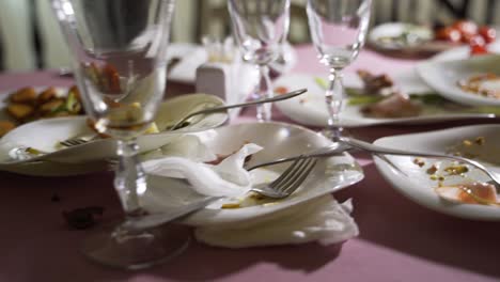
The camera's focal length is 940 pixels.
[request] Which is closest to the camera between the cutlery on plate @ (191, 114) and the glass base @ (137, 246)?
[A] the glass base
[B] the cutlery on plate
[reply] A
[request] Which is closest to the camera between the point at (444, 138) and the point at (22, 102)?
[A] the point at (444, 138)
[B] the point at (22, 102)
[reply] A
[request] What distance is the point at (115, 35) from the camera at?
[A] 10.1 in
[B] 6.4 in
[C] 25.6 in
[D] 16.1 in
[reply] C
[request] How far is the glass base @ (137, 246) to the cutlery on plate @ (191, 114)?
[A] 1.8 in
[B] 6.6 in
[C] 3.5 in
[reply] B
